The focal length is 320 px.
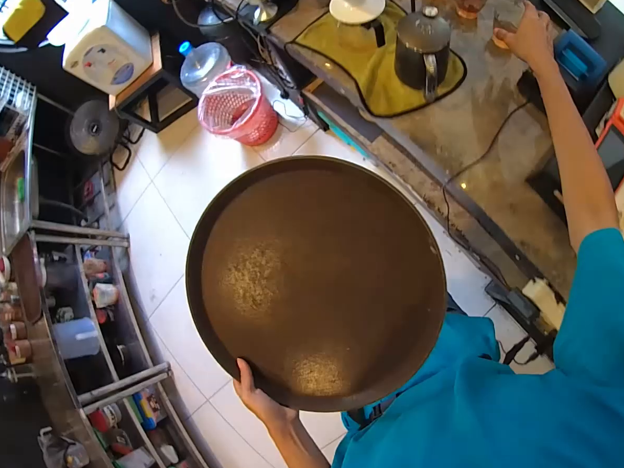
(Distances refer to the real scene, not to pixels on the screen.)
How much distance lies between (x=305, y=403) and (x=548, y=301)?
459 millimetres

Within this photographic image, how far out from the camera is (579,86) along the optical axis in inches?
14.93

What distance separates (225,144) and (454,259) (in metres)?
1.42

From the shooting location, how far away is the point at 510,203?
0.49m

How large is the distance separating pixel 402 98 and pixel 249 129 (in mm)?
998

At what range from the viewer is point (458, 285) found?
51.90 inches

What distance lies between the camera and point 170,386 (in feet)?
5.42

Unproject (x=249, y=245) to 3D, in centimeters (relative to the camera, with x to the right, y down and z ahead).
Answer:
(-8.5, 1.6, 43.1)

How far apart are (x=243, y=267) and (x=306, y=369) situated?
166 millimetres

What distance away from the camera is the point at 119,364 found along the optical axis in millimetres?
1534

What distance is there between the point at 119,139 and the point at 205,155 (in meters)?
0.78

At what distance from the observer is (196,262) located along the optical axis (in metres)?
0.43

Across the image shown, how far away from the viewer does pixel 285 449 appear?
39.0 cm

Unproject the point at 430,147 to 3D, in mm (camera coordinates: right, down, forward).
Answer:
(209, -153, 529)

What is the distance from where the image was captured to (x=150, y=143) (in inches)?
72.62

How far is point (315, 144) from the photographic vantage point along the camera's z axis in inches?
59.46

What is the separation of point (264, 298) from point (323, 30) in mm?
547

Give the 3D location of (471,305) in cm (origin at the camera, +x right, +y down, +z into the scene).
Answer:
(69.1, 32.4, 126.3)
